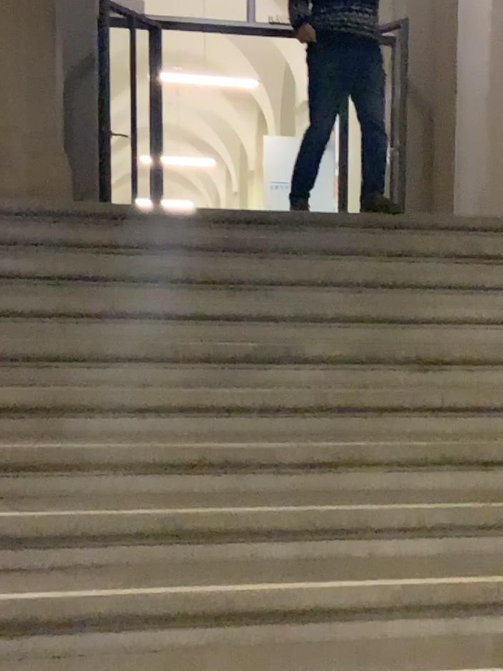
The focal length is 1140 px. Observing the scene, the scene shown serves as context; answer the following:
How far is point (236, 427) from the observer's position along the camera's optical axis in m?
3.72

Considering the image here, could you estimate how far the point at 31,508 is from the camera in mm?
3311

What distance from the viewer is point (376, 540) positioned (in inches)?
129

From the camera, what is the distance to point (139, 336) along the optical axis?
4223 millimetres

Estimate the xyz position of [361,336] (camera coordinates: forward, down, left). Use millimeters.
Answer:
(4366, 1, -417)

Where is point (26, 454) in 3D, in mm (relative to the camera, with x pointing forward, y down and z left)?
(3526, 362, 679)

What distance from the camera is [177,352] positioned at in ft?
13.6

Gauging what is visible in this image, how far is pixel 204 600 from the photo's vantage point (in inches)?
118

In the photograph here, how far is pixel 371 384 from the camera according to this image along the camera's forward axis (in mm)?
4030

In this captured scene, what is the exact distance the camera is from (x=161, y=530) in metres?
3.27

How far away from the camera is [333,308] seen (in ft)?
15.0
